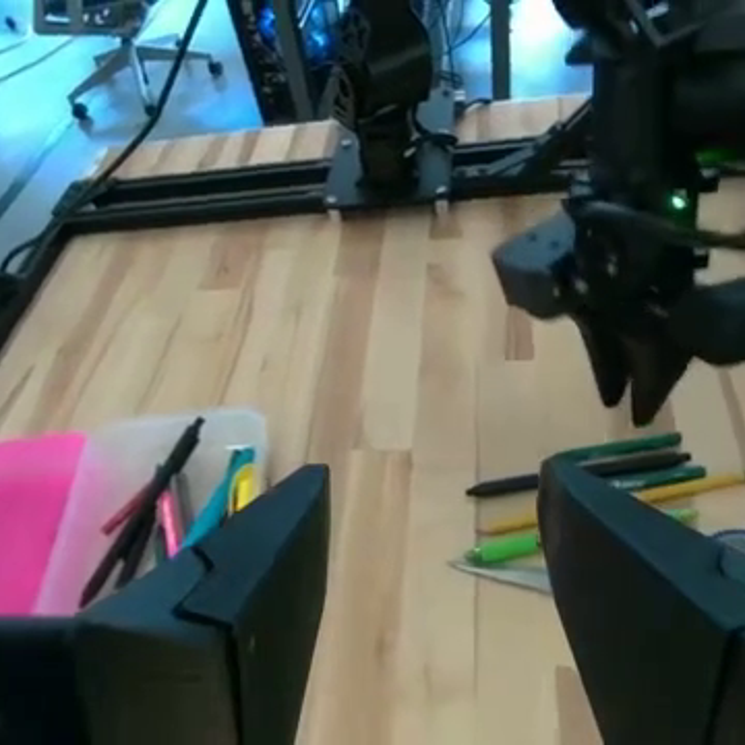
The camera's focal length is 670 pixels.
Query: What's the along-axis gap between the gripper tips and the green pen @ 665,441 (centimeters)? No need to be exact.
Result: 31 centimeters
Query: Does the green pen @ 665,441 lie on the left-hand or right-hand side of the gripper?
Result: right
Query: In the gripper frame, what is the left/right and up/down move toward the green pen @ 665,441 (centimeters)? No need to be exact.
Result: right: 18 centimeters, then down: 14 centimeters
